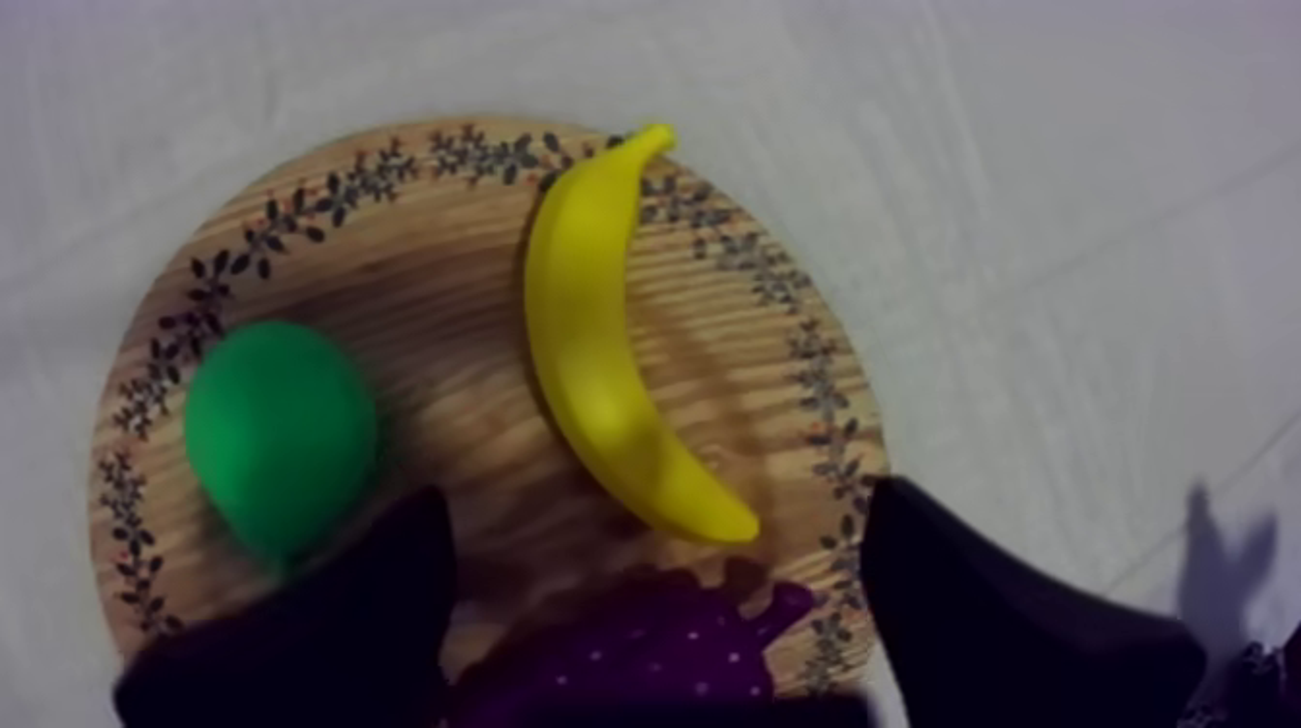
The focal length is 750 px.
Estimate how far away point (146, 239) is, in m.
0.25
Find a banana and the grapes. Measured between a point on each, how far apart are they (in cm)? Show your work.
Banana: pixel (589, 330), depth ≈ 24.9 cm
Grapes: pixel (649, 665), depth ≈ 23.9 cm
Difference in the image plane ≈ 11.4 cm
Depth difference = 24.9 - 23.9 = 1.0 cm
Straight-line distance = √(difference in the image plane² + depth difference²) = √(11.4² + 1.0²) = 11.4 cm
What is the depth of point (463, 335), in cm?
27.6
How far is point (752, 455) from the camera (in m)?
0.29
